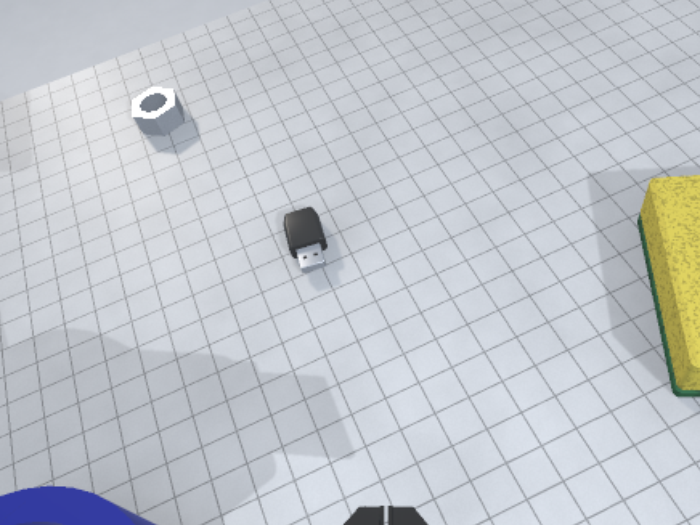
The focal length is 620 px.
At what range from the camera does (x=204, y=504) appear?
0.247m

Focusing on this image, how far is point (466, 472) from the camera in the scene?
0.766 ft

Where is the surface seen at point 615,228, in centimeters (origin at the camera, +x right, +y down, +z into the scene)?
(12.6, -1.6, 28.7)

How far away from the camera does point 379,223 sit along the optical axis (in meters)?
0.316

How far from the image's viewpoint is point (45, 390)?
0.969 ft

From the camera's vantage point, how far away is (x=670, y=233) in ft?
0.804

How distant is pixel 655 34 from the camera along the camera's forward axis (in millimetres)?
361

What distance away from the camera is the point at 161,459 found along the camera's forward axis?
263 millimetres

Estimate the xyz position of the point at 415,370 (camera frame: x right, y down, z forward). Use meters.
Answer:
(0.029, 0.047, 0.264)

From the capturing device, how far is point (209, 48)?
43.2 cm

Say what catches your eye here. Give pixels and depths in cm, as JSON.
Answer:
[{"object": "nut", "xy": [162, 118], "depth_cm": 38.0}, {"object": "USB stick", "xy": [305, 238], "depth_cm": 30.7}]
